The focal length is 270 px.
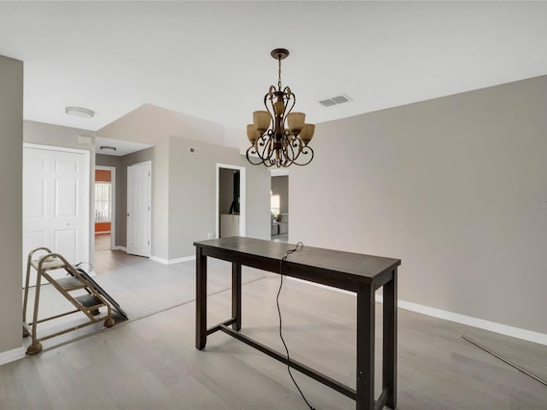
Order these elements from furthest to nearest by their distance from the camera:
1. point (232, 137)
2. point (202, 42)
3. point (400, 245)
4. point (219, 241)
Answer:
point (232, 137)
point (400, 245)
point (219, 241)
point (202, 42)

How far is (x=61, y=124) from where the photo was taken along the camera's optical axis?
394cm

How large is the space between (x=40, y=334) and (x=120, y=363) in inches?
40.5

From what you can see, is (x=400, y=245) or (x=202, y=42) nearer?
(x=202, y=42)

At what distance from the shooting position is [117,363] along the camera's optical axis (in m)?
2.06

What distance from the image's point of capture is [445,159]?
2.95 m

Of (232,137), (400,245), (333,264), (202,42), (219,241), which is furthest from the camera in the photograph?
(232,137)

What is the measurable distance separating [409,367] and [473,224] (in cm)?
158

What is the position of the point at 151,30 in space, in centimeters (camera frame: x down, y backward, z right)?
(-116, -179, -81)

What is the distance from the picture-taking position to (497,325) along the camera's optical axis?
2655mm

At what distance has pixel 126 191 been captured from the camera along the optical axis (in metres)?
6.32

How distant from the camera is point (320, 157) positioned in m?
3.93

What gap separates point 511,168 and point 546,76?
0.81m

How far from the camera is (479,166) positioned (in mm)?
2760

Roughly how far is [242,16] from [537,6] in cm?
171

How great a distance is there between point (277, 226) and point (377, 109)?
6591mm

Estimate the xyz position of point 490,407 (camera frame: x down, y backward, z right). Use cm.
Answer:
(123, -170, 131)

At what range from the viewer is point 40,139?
3.81 m

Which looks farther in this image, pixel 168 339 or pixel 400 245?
pixel 400 245

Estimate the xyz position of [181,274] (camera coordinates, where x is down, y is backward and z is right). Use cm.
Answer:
(114, -444, -151)

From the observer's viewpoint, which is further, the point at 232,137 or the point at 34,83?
the point at 232,137

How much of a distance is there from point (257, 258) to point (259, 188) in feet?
16.8

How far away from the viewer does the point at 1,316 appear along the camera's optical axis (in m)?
2.03
